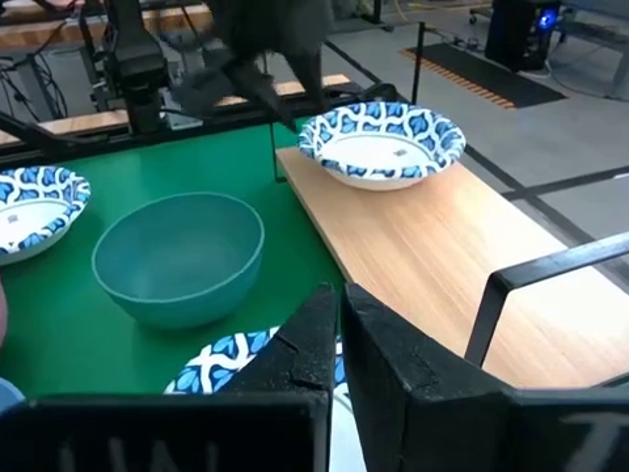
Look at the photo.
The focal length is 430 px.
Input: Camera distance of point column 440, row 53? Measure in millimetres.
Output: 3736 mm.
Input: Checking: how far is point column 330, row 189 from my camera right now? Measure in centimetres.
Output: 47.2 cm.
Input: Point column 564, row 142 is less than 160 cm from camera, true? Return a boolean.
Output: False
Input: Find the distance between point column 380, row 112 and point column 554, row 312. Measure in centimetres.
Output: 32.2 cm.
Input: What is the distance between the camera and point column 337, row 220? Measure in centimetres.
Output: 42.6 cm.
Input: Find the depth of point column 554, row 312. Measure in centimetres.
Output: 32.4 cm.
